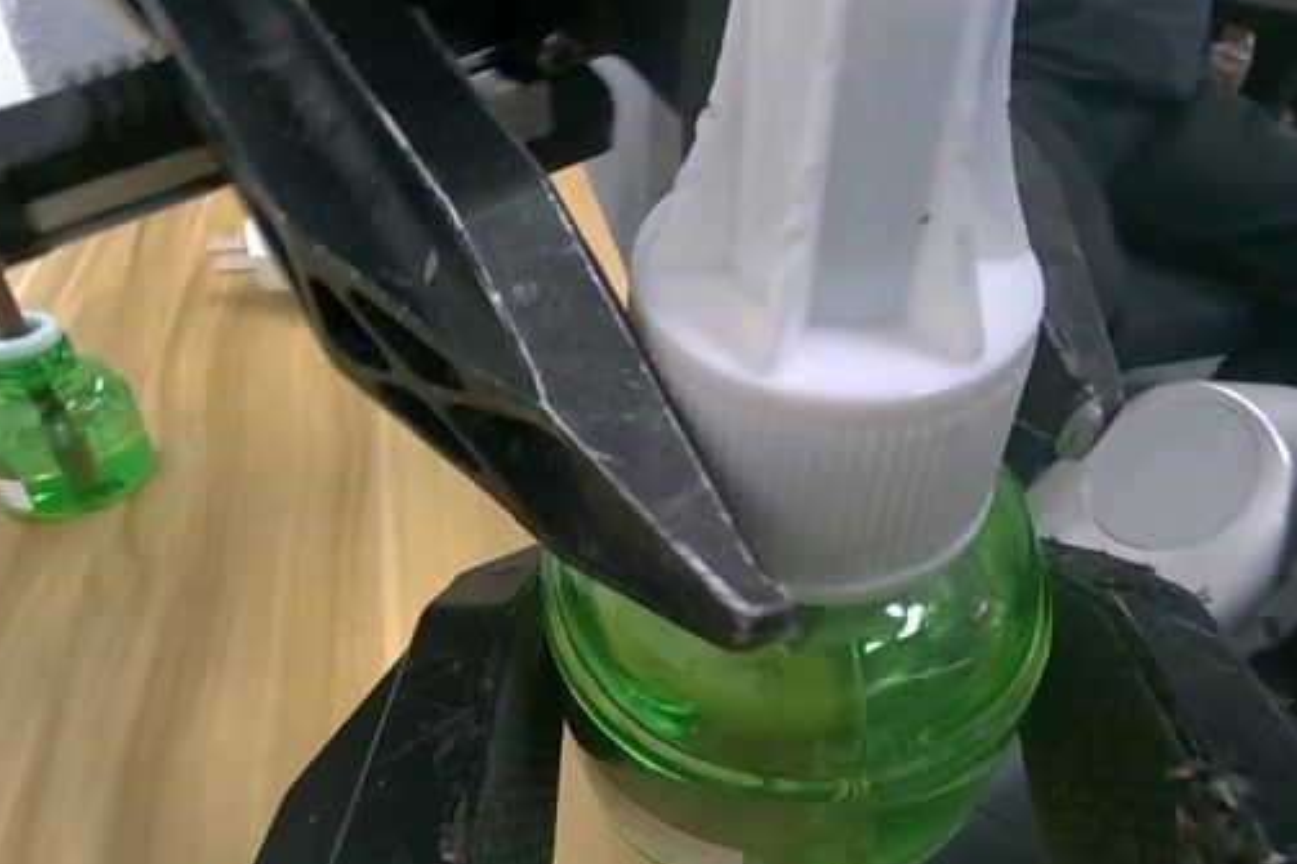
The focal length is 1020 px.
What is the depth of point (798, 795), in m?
0.07
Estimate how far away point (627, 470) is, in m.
0.07
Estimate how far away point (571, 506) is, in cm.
6.9
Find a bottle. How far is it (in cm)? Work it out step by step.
Pixel: (58, 434)
Opposite edges: (14, 336), (89, 511)
Size in the image = √((89 - 14)² + (511 - 336)²) = 190 px
Actual size ≈ 5.1 cm
Depth = focal length · actual size / size in the image = 1020 · 5.1 / 190 = 27.4 cm
